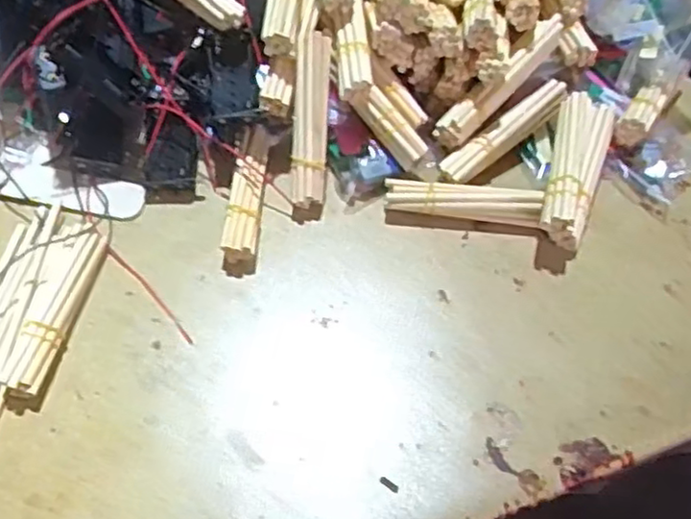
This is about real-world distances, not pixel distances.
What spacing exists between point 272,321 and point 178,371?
0.058m

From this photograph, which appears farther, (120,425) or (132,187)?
(132,187)

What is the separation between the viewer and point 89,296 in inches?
15.42

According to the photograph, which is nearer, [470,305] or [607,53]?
[470,305]

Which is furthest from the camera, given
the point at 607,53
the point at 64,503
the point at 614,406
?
the point at 607,53

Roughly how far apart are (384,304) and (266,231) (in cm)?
8.8

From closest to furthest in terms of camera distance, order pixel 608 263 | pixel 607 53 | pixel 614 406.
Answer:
pixel 614 406 < pixel 608 263 < pixel 607 53

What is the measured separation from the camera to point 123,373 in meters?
0.369

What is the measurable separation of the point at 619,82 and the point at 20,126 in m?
0.410

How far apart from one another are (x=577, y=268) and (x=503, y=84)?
12.6 cm

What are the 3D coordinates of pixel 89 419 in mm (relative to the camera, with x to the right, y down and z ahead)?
(-134, 84, 355)

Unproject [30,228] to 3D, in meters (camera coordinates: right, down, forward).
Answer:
(-0.192, -0.019, 0.411)

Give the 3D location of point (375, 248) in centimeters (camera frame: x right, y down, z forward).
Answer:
(1.9, -0.7, 42.0)

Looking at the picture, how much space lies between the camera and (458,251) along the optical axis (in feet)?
1.375

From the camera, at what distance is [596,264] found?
0.417m

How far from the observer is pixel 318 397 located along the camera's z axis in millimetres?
366

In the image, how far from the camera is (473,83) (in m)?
0.441

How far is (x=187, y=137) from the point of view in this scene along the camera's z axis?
1.427ft

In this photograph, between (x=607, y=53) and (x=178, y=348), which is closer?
(x=178, y=348)

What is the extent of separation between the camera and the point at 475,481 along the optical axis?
341 millimetres

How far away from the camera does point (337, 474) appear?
0.344 m

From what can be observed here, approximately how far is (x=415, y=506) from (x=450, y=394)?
63 mm

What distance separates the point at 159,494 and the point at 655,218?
34.4 centimetres
